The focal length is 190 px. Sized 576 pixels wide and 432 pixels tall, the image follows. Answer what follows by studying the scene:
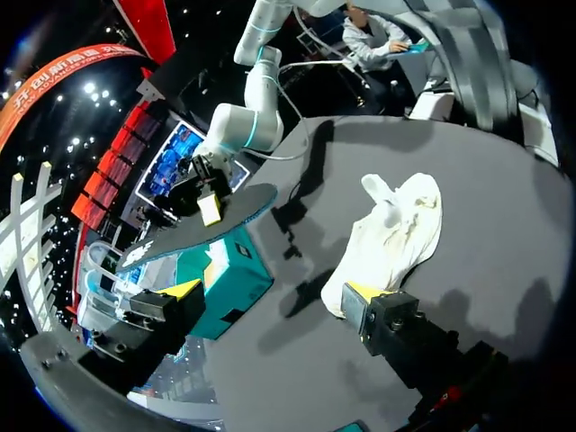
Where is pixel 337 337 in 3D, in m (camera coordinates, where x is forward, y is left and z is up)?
(0.283, -0.101, -0.222)

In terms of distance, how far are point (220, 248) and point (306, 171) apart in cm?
38.5

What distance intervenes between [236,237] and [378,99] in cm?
170.8

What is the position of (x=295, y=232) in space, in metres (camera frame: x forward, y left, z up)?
(0.524, -0.037, -0.047)

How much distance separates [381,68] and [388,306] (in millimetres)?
1801

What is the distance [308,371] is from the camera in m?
0.272

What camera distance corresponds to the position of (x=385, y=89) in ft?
3.919

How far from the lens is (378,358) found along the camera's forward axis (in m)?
0.211

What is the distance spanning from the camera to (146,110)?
3.548m

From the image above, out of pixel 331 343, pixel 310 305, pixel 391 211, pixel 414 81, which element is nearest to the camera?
pixel 391 211

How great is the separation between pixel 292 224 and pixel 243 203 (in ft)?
1.083

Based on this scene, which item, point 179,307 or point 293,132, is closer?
point 179,307

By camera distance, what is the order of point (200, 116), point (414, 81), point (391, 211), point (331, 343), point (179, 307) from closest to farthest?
1. point (179, 307)
2. point (391, 211)
3. point (331, 343)
4. point (414, 81)
5. point (200, 116)

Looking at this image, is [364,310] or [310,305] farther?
[310,305]

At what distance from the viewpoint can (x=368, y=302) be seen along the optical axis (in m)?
0.076

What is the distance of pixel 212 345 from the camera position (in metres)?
0.485

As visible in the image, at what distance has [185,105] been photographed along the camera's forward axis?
1.795 meters

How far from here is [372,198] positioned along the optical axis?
399mm

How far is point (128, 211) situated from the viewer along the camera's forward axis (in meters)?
4.327

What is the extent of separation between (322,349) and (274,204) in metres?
0.502

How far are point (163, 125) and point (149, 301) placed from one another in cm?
562.2

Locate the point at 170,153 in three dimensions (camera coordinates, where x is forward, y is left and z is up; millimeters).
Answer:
(4428, 3088, 1720)

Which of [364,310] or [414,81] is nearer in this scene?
[364,310]
